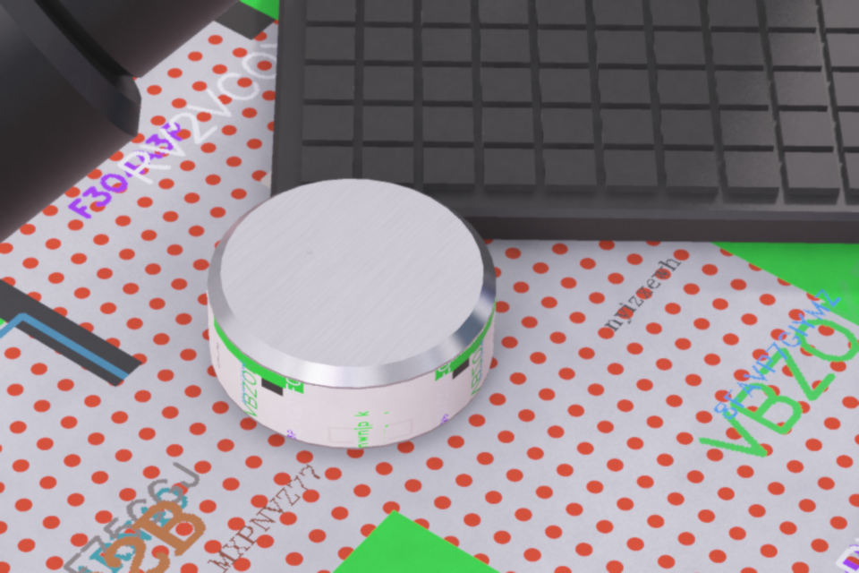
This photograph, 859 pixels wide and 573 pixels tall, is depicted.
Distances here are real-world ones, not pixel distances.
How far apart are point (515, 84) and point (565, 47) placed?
25 millimetres

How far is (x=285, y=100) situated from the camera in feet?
3.081

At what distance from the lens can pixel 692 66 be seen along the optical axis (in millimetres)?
952

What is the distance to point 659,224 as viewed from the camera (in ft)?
2.986

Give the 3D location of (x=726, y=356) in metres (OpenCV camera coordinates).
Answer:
(0.090, 0.021, 0.885)

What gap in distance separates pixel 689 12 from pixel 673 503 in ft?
0.651

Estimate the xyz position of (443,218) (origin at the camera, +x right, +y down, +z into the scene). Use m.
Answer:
(0.004, -0.020, 0.874)

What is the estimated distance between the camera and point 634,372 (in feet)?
2.886

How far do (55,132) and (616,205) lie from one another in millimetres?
404

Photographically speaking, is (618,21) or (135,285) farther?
(618,21)

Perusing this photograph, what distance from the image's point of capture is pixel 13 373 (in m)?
0.874

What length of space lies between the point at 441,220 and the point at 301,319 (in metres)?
0.058

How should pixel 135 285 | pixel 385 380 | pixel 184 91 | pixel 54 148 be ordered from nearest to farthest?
pixel 54 148 → pixel 385 380 → pixel 135 285 → pixel 184 91

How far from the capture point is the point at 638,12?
0.969 metres

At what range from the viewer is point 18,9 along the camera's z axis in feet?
1.680

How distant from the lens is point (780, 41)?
960 mm

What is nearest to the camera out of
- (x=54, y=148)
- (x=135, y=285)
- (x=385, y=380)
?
(x=54, y=148)

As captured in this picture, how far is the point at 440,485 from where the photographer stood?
0.847m

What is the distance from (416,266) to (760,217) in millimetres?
118

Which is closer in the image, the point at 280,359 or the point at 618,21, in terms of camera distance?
the point at 280,359

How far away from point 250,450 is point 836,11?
0.261m

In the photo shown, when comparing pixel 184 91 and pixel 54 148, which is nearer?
pixel 54 148

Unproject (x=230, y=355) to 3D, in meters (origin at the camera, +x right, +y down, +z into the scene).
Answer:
(-0.058, 0.020, 0.848)
